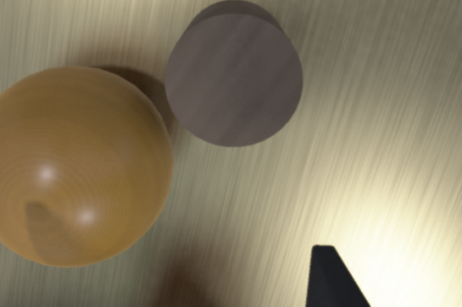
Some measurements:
From the hand camera, give the ball at pixel column 69, row 166's vertical offset from the gripper centerline. Use centimeters.
1.5 centimeters up
The ball at pixel column 69, row 166 on the left side of the tool?
yes
How far must the end effector move forward until its tips are level with the ball at pixel column 69, row 166 (centimeters)?
approx. 2.4 centimeters
In the end effector's frame, what displacement reaches the cylinder at pixel column 234, row 75 (centimeters)?
1.9 centimeters to the right, 3.4 centimeters up and 3.5 centimeters forward
Can you tell me the distance from the gripper's fingers to the point at column 96, row 257 (centimeters)?
approx. 3.6 centimeters
